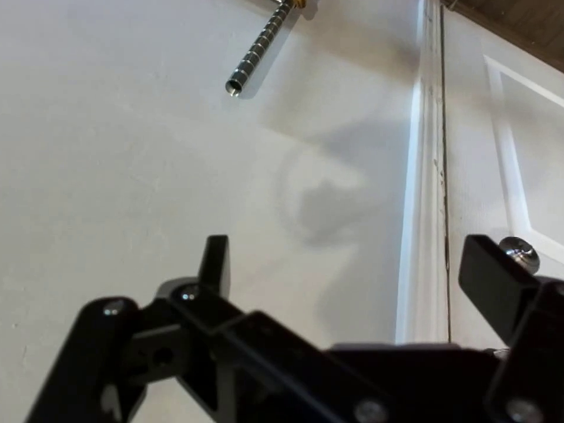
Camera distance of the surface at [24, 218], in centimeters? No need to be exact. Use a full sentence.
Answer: Looking through the camera, the surface at [24, 218] is about 36 centimeters away.
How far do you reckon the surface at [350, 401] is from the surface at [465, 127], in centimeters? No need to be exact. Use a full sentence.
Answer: A straight line from the surface at [350, 401] to the surface at [465, 127] would be 82 centimeters long.
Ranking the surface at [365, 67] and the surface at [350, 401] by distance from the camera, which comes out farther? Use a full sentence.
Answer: Measured from the camera, the farther of the surface at [365, 67] and the surface at [350, 401] is the surface at [365, 67].
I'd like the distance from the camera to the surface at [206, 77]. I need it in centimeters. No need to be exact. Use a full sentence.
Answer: The camera sees the surface at [206, 77] at a depth of 57 centimeters.
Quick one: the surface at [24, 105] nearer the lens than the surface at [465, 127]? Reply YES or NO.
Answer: YES.
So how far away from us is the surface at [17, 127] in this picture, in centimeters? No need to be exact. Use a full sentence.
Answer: The z-distance from the camera to the surface at [17, 127] is 41 centimeters.
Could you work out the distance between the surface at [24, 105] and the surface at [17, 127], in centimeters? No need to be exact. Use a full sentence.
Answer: A straight line from the surface at [24, 105] to the surface at [17, 127] would be 3 centimeters long.
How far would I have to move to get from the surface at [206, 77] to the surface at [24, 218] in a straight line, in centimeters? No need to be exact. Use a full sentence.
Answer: The Euclidean distance from the surface at [206, 77] to the surface at [24, 218] measures 30 centimeters.
